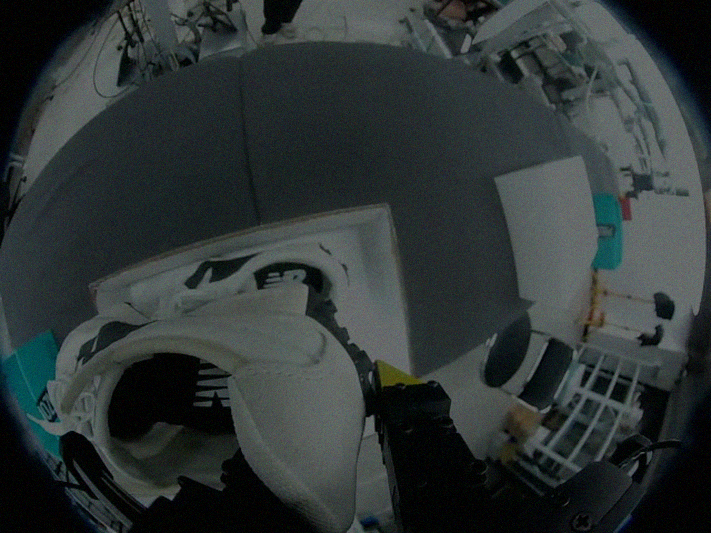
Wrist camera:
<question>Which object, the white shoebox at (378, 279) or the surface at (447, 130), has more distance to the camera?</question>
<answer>the surface at (447, 130)</answer>
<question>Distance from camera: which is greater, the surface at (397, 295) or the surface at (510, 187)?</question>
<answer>the surface at (510, 187)</answer>
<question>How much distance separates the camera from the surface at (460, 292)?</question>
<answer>41.5 cm</answer>
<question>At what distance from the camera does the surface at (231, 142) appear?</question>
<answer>26.4 cm</answer>
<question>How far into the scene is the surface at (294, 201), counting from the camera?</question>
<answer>30.5 cm</answer>
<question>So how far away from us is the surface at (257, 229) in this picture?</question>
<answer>20.5 cm</answer>
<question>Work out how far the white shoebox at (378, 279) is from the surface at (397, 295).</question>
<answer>4.1 cm</answer>
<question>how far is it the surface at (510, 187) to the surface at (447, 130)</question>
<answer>18.6 cm</answer>
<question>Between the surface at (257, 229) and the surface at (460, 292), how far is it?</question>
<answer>36.7 cm</answer>
